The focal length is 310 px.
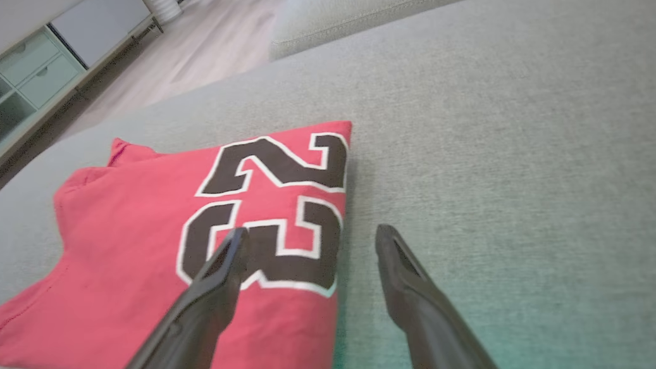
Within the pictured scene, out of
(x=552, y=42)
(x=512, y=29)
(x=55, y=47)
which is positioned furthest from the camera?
(x=55, y=47)

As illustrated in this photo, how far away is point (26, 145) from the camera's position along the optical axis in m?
1.735

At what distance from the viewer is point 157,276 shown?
0.136 meters

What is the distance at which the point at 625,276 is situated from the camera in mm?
109

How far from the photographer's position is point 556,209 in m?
0.132

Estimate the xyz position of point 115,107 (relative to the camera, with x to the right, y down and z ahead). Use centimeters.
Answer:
(-123.6, -45.2, 176.0)

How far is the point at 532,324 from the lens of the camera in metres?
0.109

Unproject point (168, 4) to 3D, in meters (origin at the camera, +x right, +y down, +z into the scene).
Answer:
(-1.432, -1.620, 2.808)

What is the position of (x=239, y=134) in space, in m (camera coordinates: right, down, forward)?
(-0.071, -0.040, 0.249)

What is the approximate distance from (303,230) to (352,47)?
0.771 feet

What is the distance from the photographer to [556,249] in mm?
122

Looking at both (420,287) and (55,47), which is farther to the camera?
(55,47)

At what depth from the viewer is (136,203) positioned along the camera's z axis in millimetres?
170

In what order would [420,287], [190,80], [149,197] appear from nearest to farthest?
[420,287] < [149,197] < [190,80]

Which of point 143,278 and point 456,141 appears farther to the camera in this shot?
point 456,141

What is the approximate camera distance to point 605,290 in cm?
10.8

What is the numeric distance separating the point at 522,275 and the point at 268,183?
11.0cm

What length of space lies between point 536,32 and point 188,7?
3.512 m

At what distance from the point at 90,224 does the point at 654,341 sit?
10.39 inches

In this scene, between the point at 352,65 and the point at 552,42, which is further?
the point at 352,65

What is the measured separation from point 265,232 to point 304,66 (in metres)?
0.225

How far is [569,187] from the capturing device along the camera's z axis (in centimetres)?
13.6

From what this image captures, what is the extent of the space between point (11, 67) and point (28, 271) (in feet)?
6.766
